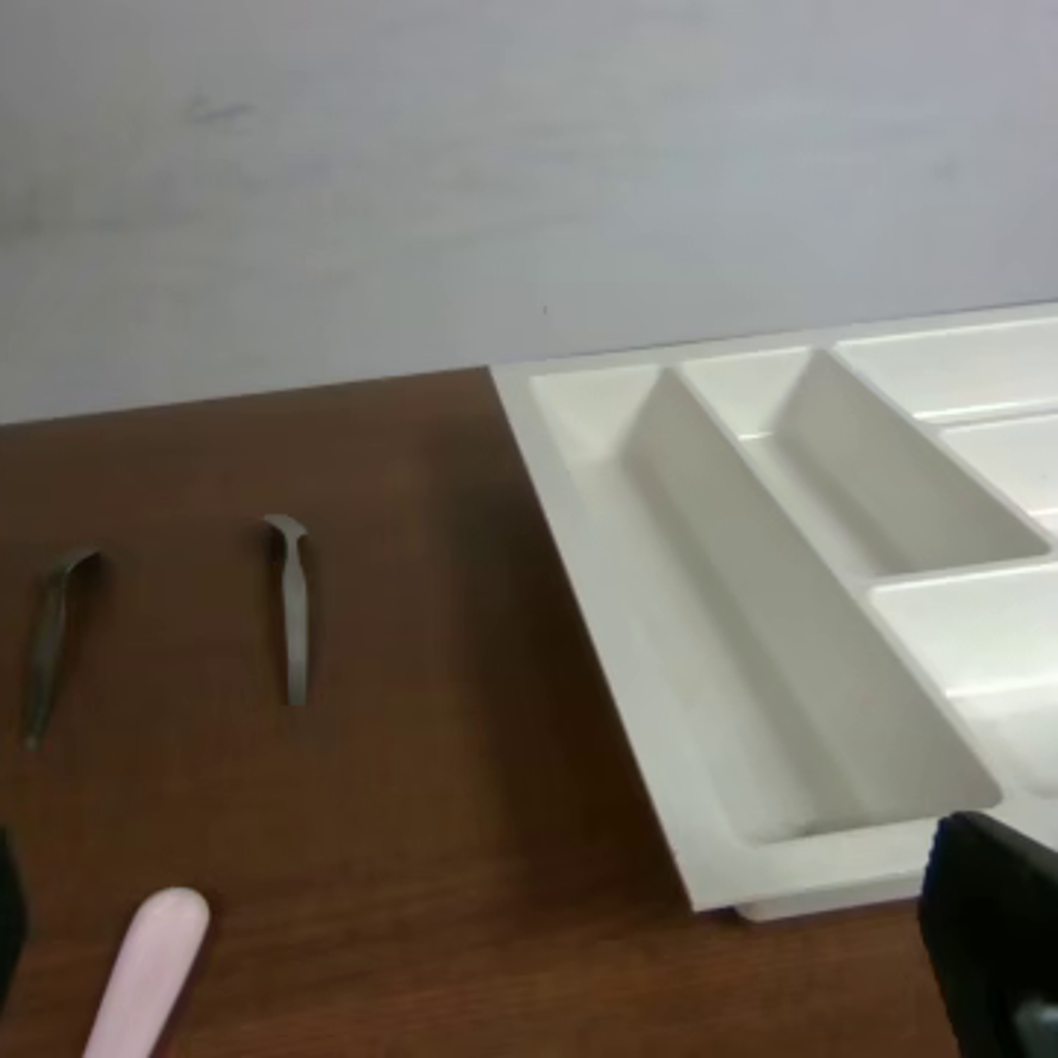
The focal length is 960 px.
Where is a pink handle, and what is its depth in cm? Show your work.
Position in the image: (171, 915)
Edges: (114, 963), (180, 989)
Size in the image = sqrt((180 - 114)**2 + (989 - 963)**2) = 71 px
Real size ~ 2.1 cm
Depth = focal length * real size / size in the image = 960 * 2.1 / 71 = 28.4 cm
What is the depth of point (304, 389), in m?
0.61
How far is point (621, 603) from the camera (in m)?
0.33
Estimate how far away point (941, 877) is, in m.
0.09
